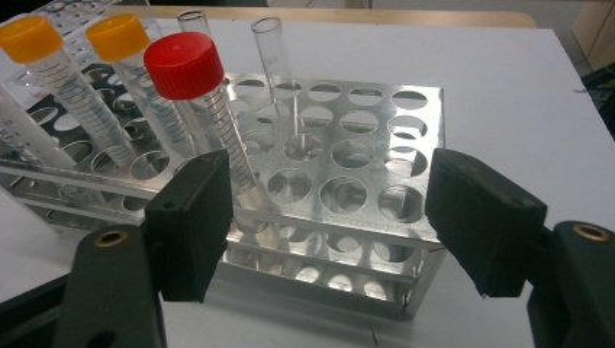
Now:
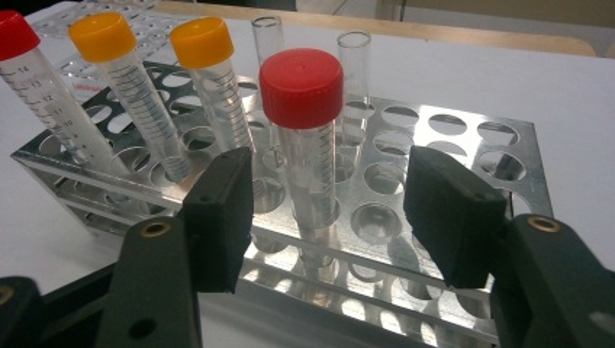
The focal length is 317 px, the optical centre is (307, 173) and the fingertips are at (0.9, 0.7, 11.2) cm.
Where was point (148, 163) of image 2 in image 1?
[91, 153]
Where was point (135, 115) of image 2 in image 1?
[74, 110]
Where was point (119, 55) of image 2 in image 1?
[45, 55]
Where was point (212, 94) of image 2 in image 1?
[135, 84]
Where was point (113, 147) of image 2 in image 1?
[59, 142]
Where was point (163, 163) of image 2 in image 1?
[107, 152]
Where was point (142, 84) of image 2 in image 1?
[75, 81]
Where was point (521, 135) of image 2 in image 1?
[430, 99]
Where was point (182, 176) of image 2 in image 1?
[126, 161]
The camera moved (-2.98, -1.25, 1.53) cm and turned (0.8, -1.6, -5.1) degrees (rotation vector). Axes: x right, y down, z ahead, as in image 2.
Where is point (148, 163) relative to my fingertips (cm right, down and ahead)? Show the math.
In image 1: (91, 153)
Lens distortion: small
Without the rotation = (91, 153) rotated by (-0.8, 1.6, 5.1) degrees = (106, 139)
Shift in x = 106 - 148 = -42 px
Pixels from centre = 106 - 307 = -201 px
Depth = (focal length · move right - pixels from centre · move ahead) / shift = (317 · (-2.98) - (-201) · 1.53) / (-42) = (-944.66 - (-307.53)) / (-42) = -637.13 / (-42) = 15.2 cm
Right of the camera = (x - centre x) · depth / focal length = (148 - 307) · 15.2 / 317 = -7.6 cm
Down from the camera = (y - centre y) · depth / focal length = (163 - 173) · 15.2 / 317 = -0.5 cm
From the fingertips = (right, down, depth) - fingertips = (-7.6, -0.5, 15.2) - (0.9, 0.7, 11.2) = (-8.5, -1.2, 4.0) cm
Between the fingers? no
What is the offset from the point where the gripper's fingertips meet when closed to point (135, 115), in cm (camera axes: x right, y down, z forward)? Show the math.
In image 1: (74, 110)
Lens distortion: small
Without the rotation = (74, 110) rotated by (-0.8, 1.6, 5.1) degrees = (94, 96)
Shift in x = 94 - 135 = -41 px
Pixels from centre = 94 - 307 = -213 px
Depth = (focal length · move right - pixels from centre · move ahead) / shift = (317 · (-2.98) - (-213) · 1.53) / (-41) = (-944.66 - (-325.89)) / (-41) = -618.77 / (-41) = 15.1 cm
Right of the camera = (x - centre x) · depth / focal length = (135 - 307) · 15.1 / 317 = -8.2 cm
Down from the camera = (y - centre y) · depth / focal length = (115 - 173) · 15.1 / 317 = -2.8 cm
From the fingertips = (right, down, depth) - fingertips = (-8.2, -2.8, 15.1) - (0.9, 0.7, 11.2) = (-9.1, -3.5, 3.9) cm
Between the fingers? no
